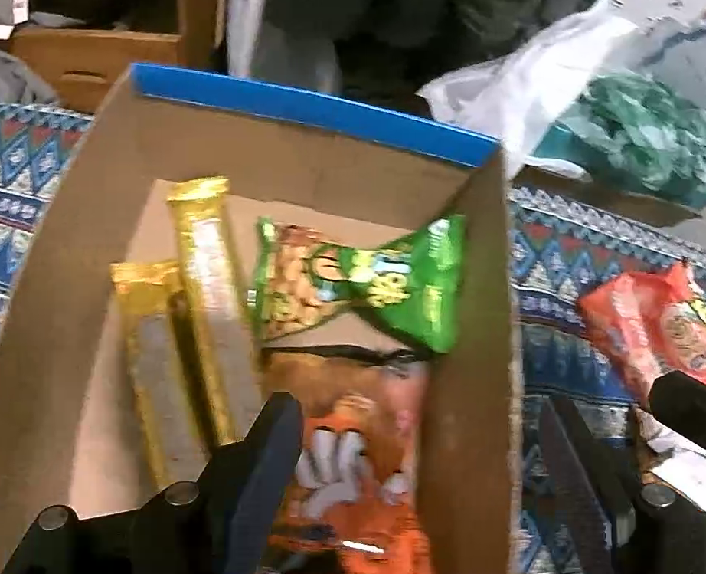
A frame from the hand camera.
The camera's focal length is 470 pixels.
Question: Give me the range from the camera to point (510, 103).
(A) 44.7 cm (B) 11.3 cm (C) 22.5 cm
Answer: (A) 44.7 cm

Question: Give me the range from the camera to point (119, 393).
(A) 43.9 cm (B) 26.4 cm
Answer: (B) 26.4 cm

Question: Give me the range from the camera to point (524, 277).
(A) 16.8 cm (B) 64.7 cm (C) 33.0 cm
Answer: (C) 33.0 cm

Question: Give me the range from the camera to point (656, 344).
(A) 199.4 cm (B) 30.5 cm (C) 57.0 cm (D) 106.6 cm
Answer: (B) 30.5 cm

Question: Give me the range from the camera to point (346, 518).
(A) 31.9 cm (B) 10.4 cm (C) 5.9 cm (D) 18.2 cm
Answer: (D) 18.2 cm

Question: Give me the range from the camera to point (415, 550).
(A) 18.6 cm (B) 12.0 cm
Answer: (A) 18.6 cm

